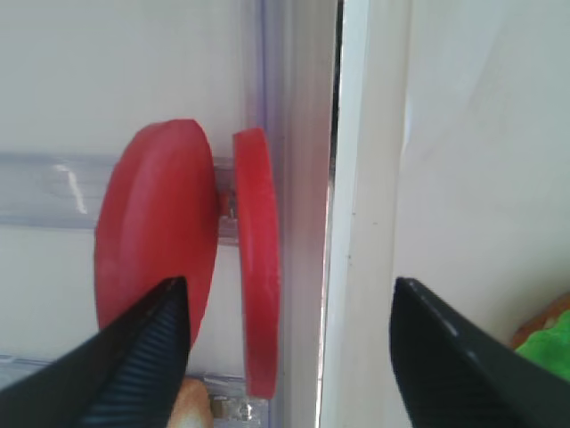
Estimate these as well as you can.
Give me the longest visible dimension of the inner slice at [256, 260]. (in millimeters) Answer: 77 mm
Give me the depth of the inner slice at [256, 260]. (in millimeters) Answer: 101 mm
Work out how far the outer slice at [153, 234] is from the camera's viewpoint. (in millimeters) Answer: 114 mm
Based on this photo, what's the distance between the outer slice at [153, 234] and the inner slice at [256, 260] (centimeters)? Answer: 3.1 cm
